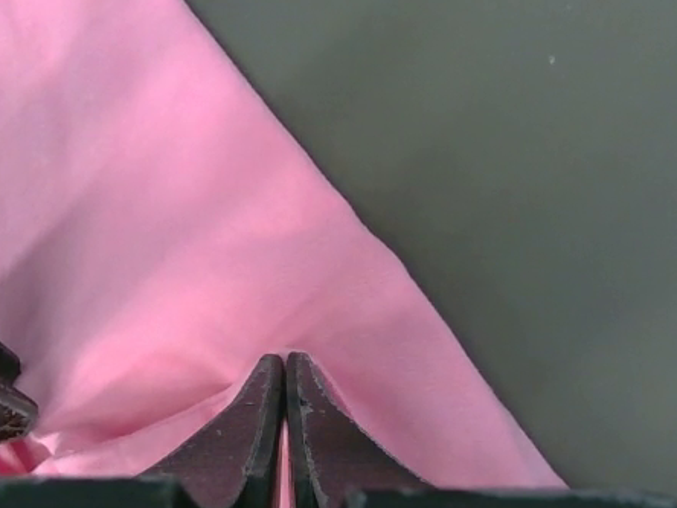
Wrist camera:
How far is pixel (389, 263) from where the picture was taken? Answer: Its depth is about 17.2 cm.
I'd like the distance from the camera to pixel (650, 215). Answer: Maybe 17.2 cm.
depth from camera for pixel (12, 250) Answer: About 18.9 cm from the camera.
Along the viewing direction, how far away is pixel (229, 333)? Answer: Depth: 17.5 cm.
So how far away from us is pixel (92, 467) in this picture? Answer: It's 17.0 cm away.
